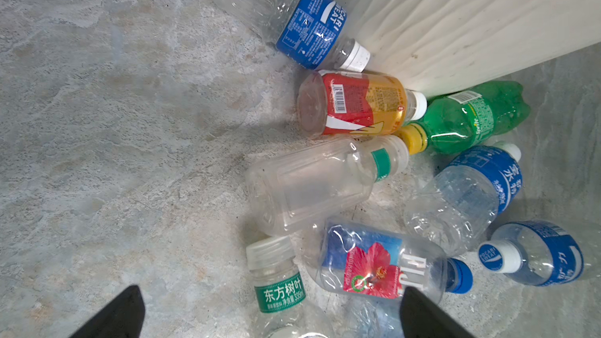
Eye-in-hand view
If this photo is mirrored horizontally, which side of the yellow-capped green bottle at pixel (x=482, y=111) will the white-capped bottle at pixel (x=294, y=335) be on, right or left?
Right.

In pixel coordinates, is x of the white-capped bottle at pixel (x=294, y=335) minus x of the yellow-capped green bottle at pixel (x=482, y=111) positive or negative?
Negative.

